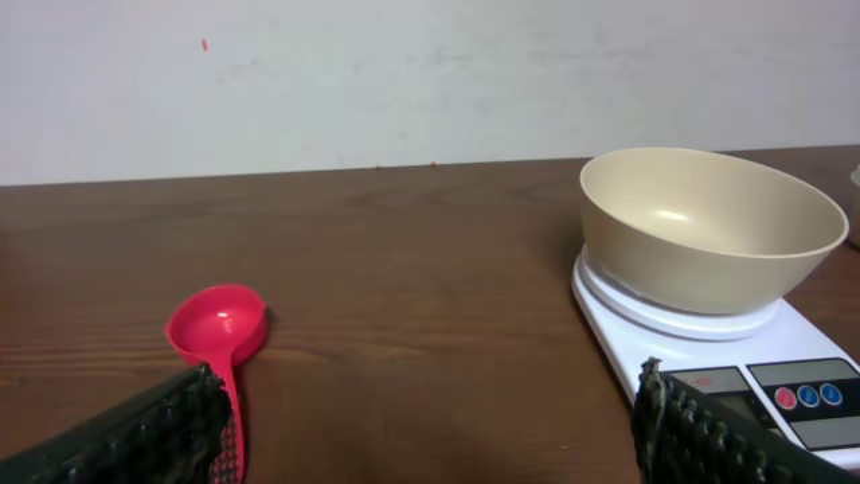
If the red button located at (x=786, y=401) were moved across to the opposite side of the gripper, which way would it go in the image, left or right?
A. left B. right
A

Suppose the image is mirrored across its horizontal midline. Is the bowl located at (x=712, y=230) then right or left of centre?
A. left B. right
B

